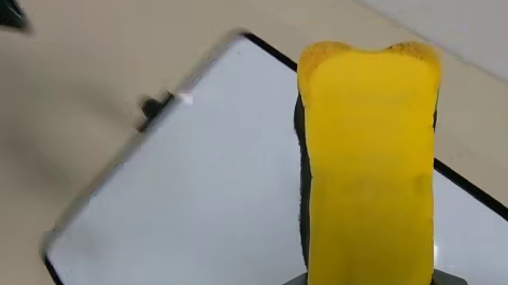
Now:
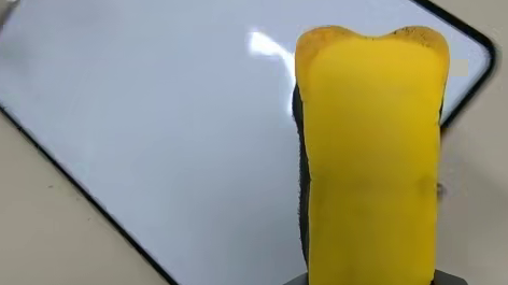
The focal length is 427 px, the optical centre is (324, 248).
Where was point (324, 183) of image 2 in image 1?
moved
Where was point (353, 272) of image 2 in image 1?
moved
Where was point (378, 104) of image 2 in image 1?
moved
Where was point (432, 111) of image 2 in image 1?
moved
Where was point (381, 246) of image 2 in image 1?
moved
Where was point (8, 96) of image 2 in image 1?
[75, 282]
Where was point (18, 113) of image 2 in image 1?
out of view
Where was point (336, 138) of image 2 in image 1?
moved
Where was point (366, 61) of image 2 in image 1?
moved
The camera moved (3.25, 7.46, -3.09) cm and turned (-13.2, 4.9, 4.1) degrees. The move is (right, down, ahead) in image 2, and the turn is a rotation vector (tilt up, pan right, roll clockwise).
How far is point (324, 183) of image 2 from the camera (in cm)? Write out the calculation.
In image 1: it moved, so can't triangulate
Estimated depth ≈ 8.4 cm
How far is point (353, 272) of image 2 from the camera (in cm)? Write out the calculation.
In image 1: it moved, so can't triangulate
Estimated depth ≈ 8.4 cm
